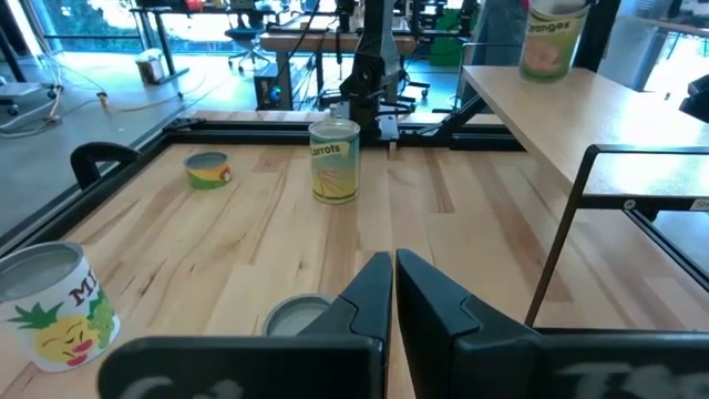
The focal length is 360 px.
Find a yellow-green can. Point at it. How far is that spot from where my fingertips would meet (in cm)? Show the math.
Where the fingertips would meet: at (391, 266), depth: about 11.0 cm
Yellow-green can: at (334, 132), depth: about 45.9 cm
Forward = object depth - fingertip depth = 45.9 - 11.0 = 34.9 cm
Right of the fingertips: about -4.1 cm
Down from the fingertips: about -10.9 cm
Straight-line distance = sqrt(forward^2 + right^2 + down^2) = sqrt(34.9^2 + (-4.1)^2 + (-10.9)^2) = 36.8 cm
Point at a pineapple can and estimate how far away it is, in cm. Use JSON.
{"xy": [58, 314], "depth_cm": 26.2}
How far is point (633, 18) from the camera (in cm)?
311.4
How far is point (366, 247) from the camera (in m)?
0.420
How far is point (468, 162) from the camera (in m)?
0.609
